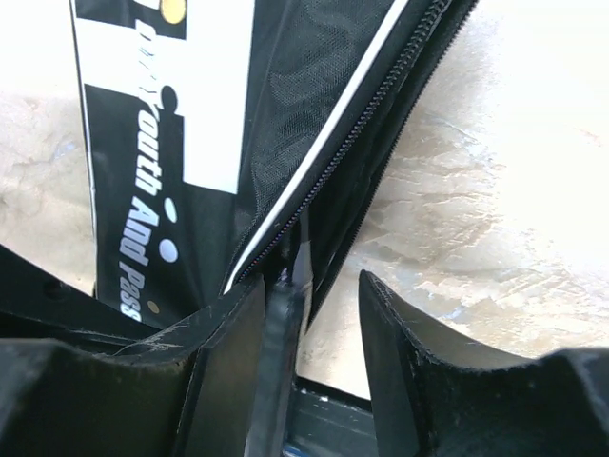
Prompt: What distance is the bag at pixel x=248, y=113 from the robot's fingertips? (in cm)
Response: 6.8

